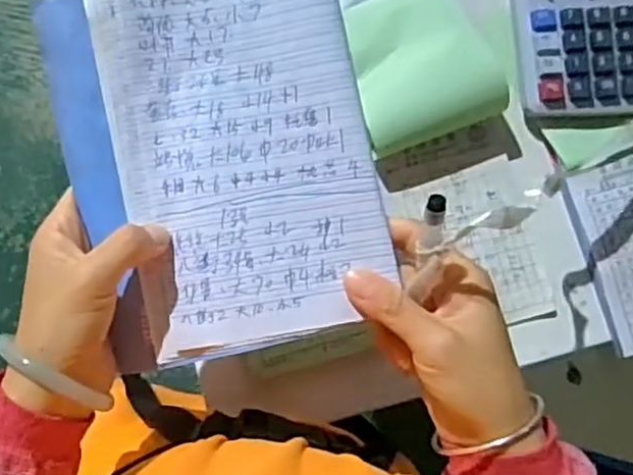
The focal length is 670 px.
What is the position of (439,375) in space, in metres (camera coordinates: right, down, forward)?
(0.058, 0.067, 0.344)

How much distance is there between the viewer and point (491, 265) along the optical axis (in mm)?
523

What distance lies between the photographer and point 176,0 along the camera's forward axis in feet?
1.154

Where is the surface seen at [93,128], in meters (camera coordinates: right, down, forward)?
(-0.119, -0.058, 0.343)

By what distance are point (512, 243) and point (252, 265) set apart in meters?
0.247

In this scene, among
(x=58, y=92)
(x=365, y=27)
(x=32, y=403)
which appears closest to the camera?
(x=32, y=403)

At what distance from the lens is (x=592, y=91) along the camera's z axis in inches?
20.99

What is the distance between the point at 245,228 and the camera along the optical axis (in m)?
0.354

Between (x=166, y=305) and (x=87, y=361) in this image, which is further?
(x=166, y=305)

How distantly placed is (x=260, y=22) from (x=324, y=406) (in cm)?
27.0

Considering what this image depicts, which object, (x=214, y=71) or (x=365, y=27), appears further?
(x=365, y=27)

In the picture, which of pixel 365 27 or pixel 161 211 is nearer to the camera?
pixel 161 211

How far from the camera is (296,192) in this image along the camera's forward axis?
1.189 feet

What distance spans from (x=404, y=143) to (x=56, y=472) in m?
0.316

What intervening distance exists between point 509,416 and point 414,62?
26.1cm

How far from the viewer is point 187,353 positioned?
0.348m

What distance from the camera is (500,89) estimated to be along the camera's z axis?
0.498 meters

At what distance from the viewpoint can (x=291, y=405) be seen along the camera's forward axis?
47.8 centimetres

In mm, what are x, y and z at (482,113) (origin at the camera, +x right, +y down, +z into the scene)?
(116, -90, 508)

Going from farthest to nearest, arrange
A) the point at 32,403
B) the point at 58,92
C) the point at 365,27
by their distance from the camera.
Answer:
the point at 365,27, the point at 58,92, the point at 32,403

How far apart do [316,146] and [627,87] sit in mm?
294

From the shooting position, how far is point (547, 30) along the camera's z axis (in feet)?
1.733

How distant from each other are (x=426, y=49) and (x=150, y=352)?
296mm
